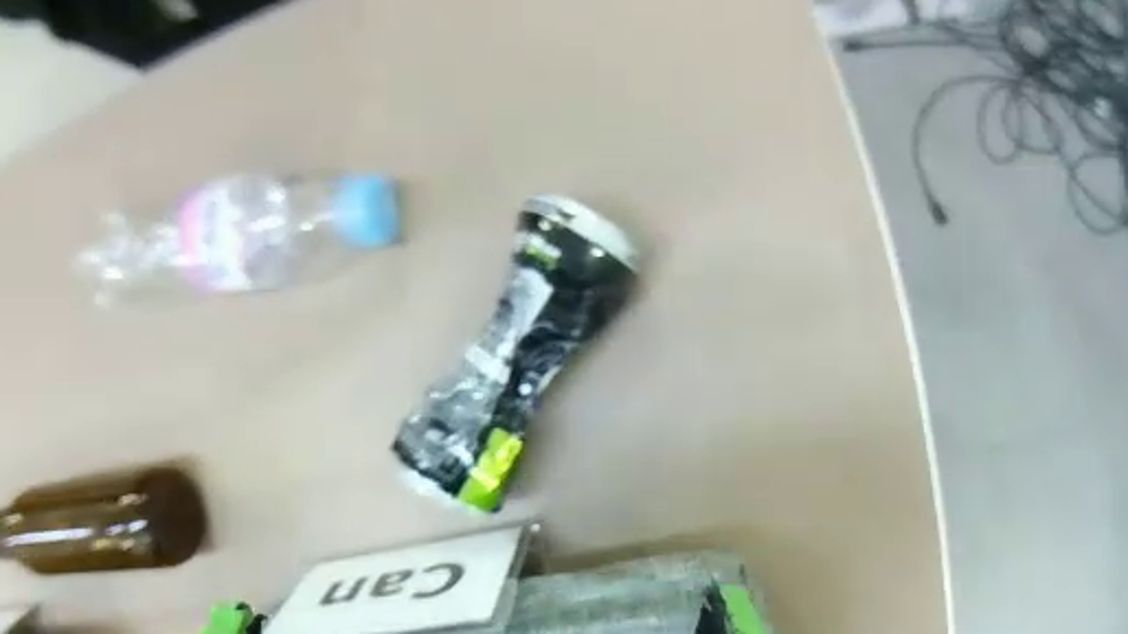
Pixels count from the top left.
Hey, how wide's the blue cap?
roughly 3.0 cm
